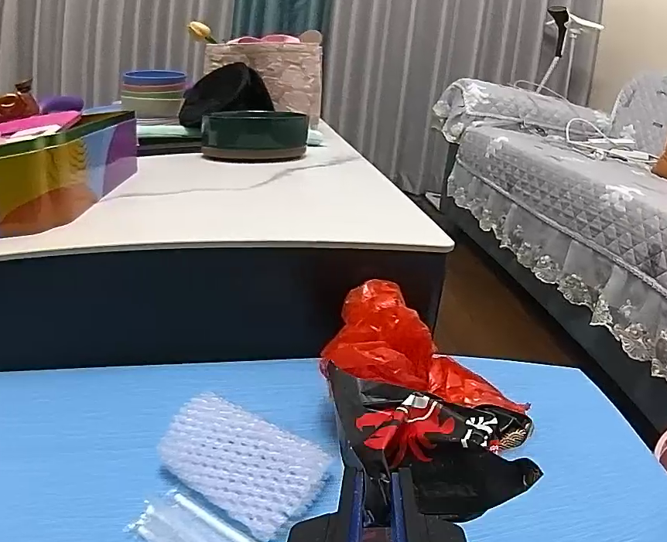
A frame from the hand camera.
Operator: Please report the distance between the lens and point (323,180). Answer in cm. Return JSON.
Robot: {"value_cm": 50.1}
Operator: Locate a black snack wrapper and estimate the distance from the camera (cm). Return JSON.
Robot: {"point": [441, 435], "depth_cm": 12.3}
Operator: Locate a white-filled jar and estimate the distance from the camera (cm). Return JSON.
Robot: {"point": null, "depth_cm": null}
